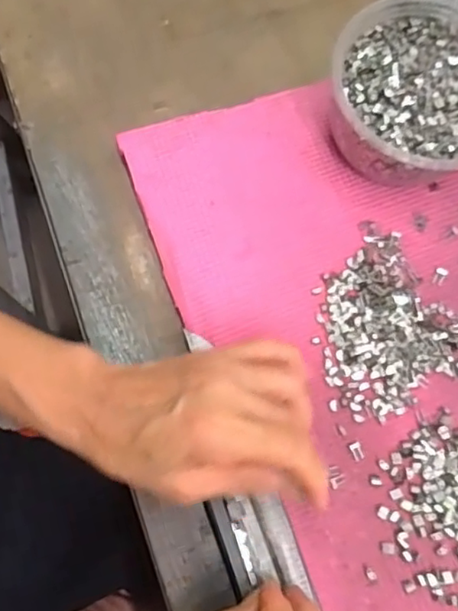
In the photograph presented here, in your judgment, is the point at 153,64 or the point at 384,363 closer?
the point at 384,363

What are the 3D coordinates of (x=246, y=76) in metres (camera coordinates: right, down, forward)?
(0.010, -0.160, 0.442)

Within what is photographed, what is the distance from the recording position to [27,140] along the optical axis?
0.406 meters

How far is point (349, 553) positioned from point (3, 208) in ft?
2.673

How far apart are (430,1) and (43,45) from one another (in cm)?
25.5

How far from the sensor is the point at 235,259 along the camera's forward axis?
392mm

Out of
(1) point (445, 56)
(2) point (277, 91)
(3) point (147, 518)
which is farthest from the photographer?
(2) point (277, 91)

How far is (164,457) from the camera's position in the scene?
28.8 centimetres

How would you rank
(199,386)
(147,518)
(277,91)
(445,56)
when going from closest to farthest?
(199,386)
(147,518)
(445,56)
(277,91)

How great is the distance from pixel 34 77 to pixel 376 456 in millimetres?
336

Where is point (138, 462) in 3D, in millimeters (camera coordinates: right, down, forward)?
(-46, 77, 295)

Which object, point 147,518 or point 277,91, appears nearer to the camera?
point 147,518

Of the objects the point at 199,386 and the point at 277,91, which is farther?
the point at 277,91

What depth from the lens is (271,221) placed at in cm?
40.2

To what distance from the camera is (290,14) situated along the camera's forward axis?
47.1cm

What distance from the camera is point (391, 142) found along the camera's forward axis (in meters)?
0.379

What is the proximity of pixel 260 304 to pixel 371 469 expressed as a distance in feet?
0.383

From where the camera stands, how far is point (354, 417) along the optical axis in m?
0.372

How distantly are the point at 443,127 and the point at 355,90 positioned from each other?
0.055 meters

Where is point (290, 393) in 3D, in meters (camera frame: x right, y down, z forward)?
(0.030, 0.046, 0.322)

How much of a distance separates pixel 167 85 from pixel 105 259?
0.138m

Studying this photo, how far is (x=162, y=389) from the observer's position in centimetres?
30.1

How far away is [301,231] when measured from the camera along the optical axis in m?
0.404
